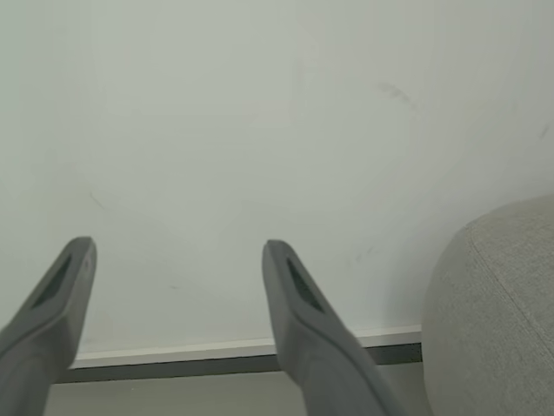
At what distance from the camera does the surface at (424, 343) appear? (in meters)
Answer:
0.540 m.
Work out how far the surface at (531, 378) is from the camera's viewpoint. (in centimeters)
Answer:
32.0 cm.
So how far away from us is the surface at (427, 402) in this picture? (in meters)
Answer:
0.663 m.
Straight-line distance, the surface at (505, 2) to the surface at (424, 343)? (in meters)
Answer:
0.386 m.
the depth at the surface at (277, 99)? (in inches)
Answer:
21.4 in.
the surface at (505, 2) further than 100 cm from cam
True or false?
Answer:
False.
